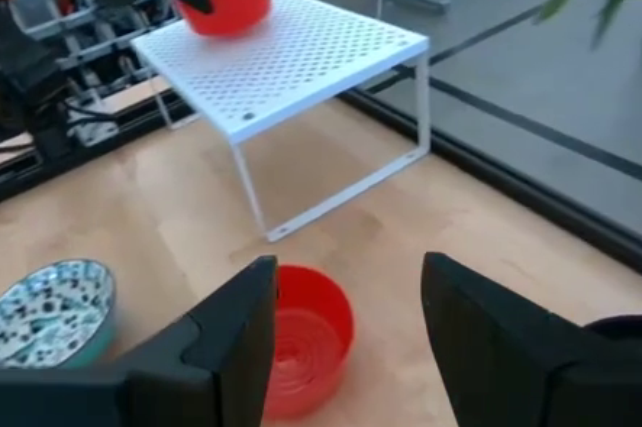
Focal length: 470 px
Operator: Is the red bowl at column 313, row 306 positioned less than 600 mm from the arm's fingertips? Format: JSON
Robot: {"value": true}
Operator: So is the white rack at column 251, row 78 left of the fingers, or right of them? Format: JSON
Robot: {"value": "left"}
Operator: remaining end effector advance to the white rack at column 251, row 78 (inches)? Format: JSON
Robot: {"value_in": 15}
